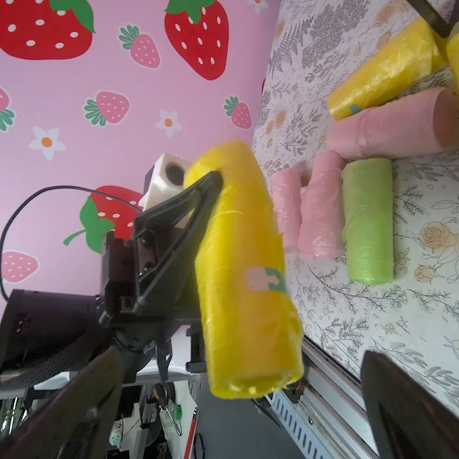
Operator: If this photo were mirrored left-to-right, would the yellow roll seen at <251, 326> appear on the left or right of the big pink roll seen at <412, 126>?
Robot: Right
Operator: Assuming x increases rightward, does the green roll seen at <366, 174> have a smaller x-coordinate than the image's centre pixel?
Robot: No
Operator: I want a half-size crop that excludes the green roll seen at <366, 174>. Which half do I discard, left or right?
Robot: Right
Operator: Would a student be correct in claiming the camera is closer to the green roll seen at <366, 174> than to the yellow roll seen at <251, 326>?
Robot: No
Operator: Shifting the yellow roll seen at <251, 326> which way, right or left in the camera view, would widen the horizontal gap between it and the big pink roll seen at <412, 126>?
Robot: Left
